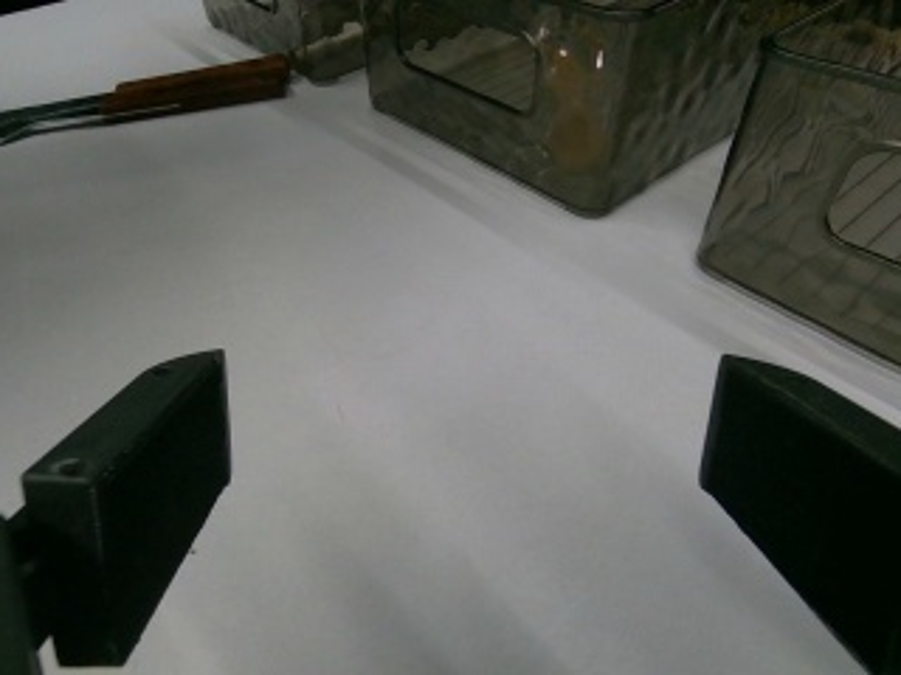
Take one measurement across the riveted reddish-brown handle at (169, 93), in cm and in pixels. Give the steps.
Physical size ≈ 10.1 cm
Edges: (101, 105), (287, 74)
Apparent size = √((287 - 101)² + (105 - 74)²) = 189 px
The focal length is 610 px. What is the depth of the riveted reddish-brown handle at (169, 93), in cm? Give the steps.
Distance from the camera = focal length × physical size / apparent size = 610 × 10.1 / 189 = 32.6 cm
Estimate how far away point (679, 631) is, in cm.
13.4
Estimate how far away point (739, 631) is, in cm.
13.4
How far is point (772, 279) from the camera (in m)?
0.198
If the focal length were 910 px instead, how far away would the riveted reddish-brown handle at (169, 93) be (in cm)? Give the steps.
Distance from the camera = focal length × physical size / apparent size = 910 × 10.1 / 189 = 48.6 cm
